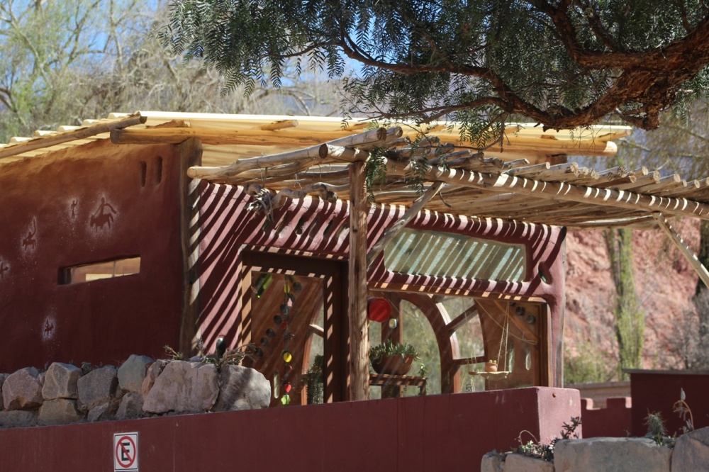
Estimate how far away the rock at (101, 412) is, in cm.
1741.4
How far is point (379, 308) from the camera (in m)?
20.281
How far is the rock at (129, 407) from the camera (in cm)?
1696.9
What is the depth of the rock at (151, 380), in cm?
1657.8
